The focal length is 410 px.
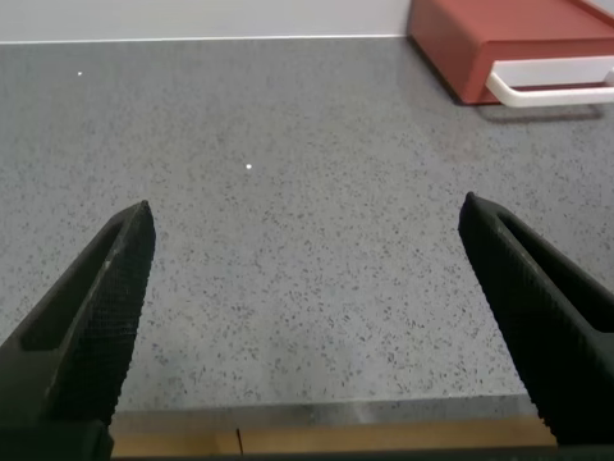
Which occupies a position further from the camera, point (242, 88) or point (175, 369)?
point (242, 88)

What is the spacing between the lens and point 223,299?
0.991 ft

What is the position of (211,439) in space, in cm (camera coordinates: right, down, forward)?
(-6.1, 13.4, 26.0)

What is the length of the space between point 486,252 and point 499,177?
0.346 metres

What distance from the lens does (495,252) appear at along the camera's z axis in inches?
4.15

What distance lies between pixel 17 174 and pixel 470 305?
42.7cm

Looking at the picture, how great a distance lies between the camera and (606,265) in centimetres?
34.9

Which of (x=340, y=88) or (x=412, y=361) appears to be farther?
(x=340, y=88)

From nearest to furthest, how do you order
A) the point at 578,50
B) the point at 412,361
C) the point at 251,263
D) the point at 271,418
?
the point at 271,418, the point at 412,361, the point at 251,263, the point at 578,50

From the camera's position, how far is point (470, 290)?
1.061 ft

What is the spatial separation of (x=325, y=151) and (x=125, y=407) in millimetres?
300

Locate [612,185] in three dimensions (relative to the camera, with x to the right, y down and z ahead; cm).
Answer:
(29.5, -4.4, 42.1)

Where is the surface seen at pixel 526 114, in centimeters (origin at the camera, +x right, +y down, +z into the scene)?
(25.8, -13.7, 50.6)

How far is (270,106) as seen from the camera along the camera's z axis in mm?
495

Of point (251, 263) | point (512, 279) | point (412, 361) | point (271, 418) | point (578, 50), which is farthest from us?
point (578, 50)

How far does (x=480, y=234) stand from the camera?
0.113 meters

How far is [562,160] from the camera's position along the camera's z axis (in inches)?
17.49

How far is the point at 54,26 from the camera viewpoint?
1.929ft

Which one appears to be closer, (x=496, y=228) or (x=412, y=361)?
(x=496, y=228)

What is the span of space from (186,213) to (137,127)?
0.520 feet

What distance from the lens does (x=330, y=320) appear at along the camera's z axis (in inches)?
11.67

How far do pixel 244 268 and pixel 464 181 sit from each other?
235 mm

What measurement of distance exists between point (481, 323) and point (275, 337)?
14.7 cm
